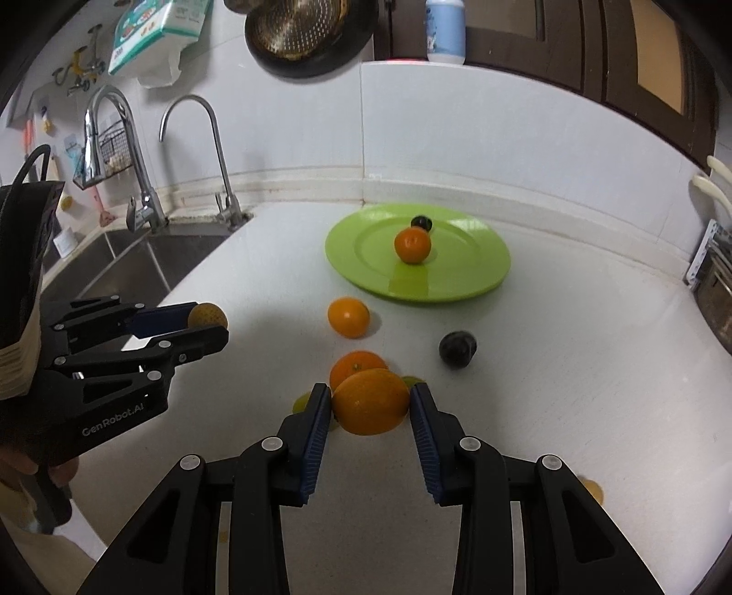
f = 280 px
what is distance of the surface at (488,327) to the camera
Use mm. About 244 mm.
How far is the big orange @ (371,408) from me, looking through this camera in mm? About 105 mm.
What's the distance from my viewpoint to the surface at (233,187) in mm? About 491 mm.
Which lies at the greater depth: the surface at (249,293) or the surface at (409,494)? The surface at (249,293).
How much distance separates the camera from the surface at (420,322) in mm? About 250 mm.
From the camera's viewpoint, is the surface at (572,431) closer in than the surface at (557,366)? Yes.
